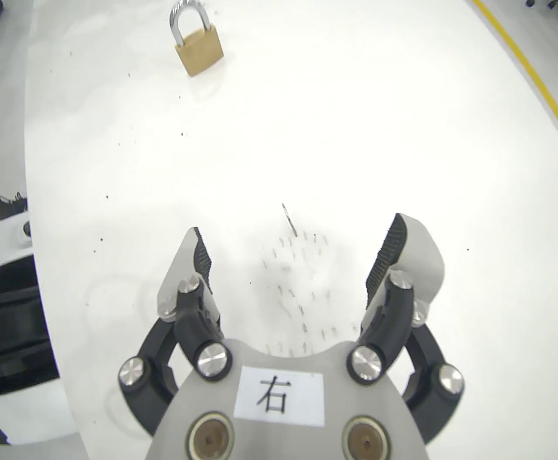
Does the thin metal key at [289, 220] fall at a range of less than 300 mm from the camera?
Yep.
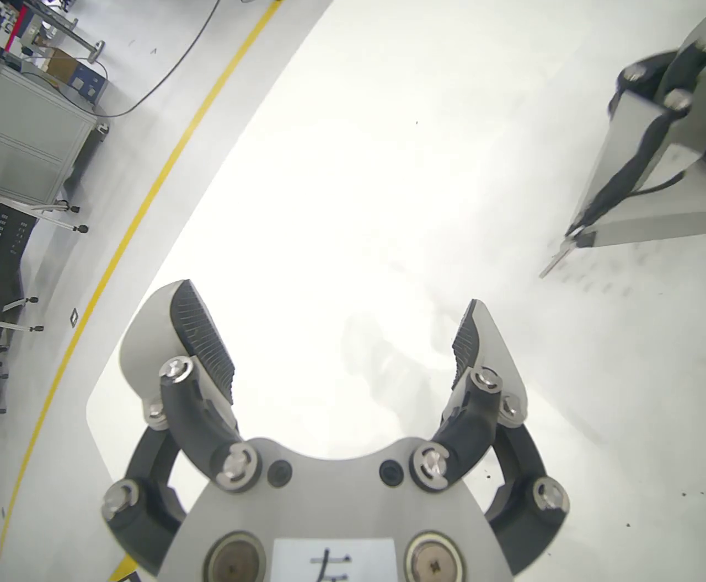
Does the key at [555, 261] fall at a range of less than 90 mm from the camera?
Nope.
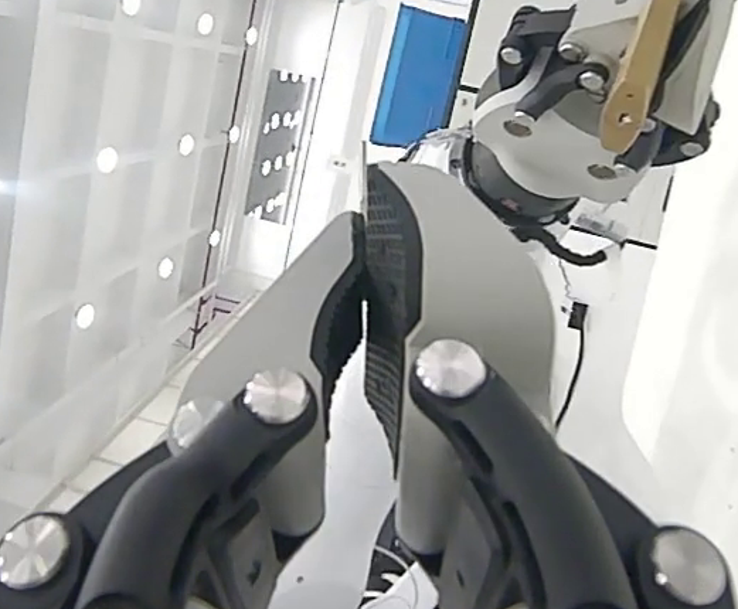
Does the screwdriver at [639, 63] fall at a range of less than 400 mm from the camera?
Yep.
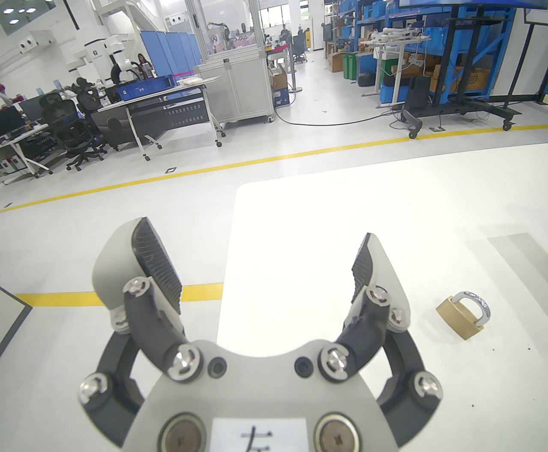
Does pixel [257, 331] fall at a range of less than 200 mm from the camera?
Nope.
